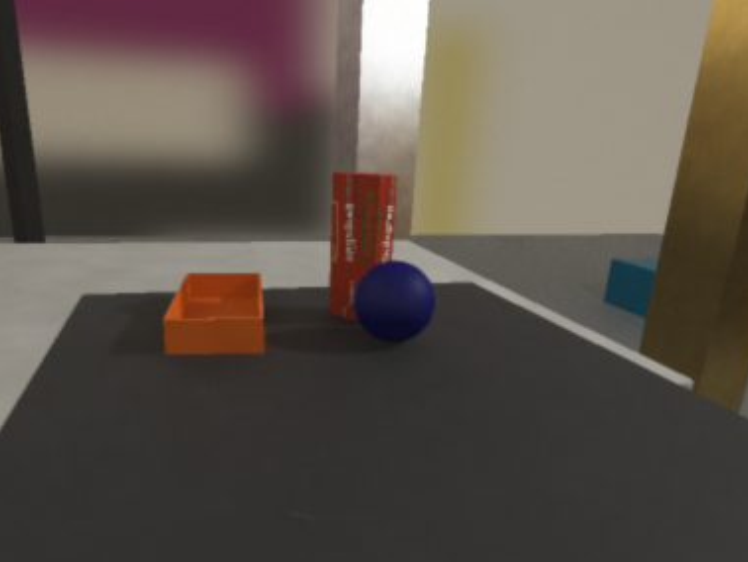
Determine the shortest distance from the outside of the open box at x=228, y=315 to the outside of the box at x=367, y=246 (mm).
54
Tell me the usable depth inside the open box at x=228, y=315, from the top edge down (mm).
21
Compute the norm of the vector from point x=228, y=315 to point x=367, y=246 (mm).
120
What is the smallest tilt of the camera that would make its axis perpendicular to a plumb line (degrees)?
13
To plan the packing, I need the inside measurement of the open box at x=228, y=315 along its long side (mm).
129
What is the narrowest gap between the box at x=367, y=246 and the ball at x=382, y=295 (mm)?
6
